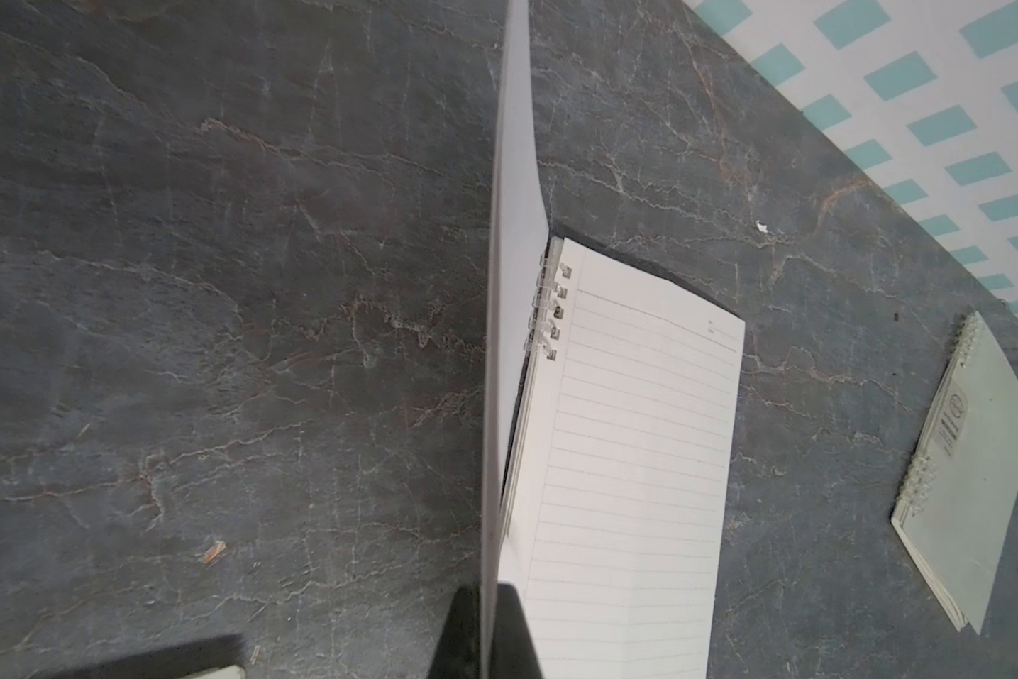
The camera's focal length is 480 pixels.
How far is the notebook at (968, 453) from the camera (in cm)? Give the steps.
Real size ≈ 22.3 cm
Edges: (932, 590), (998, 345)
Size in pixels = √((998 − 932)² + (590 − 345)²) = 254 px
Depth = focal length × real size ÷ size in pixels = 480 × 22.3 ÷ 254 = 42.1 cm
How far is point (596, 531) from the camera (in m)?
0.242
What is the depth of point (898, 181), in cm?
40.5
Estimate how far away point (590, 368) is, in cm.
24.1
